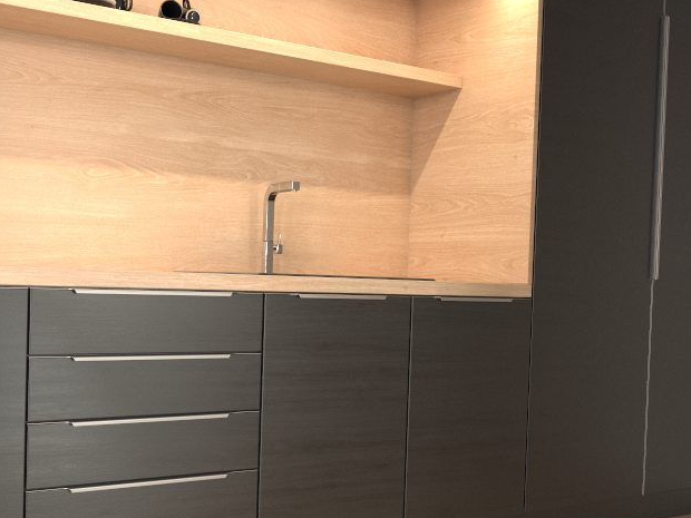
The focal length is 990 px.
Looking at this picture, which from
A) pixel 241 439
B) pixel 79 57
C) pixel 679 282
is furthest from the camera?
pixel 679 282

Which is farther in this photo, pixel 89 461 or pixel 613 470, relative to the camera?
pixel 613 470

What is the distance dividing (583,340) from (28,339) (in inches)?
73.6

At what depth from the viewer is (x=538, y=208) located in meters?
3.18

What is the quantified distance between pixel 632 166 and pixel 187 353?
178 cm

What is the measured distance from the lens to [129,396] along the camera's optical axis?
2.34 m

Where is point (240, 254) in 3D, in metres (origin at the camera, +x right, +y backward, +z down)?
(-0.34, -3.21, -0.01)

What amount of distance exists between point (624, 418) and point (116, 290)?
194 cm

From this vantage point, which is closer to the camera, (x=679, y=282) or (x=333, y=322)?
(x=333, y=322)

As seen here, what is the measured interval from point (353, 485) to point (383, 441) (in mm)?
155

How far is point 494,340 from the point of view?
3.06m

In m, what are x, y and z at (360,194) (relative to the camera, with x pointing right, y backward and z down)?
(0.05, -3.50, -0.23)

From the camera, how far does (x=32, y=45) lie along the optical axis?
2.81 m

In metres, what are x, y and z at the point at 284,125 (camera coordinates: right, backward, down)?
(-0.20, -3.31, -0.44)

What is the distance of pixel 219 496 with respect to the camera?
2.49 m

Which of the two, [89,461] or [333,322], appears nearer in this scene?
[89,461]

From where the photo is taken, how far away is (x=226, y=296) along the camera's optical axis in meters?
2.50

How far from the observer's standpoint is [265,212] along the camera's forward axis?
10.4 feet

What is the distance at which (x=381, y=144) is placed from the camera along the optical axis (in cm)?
356

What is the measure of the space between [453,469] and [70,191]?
1404 mm

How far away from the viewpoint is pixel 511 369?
311 centimetres

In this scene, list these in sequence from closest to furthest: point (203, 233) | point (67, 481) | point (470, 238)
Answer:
point (67, 481), point (203, 233), point (470, 238)

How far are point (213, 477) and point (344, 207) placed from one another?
4.19 ft
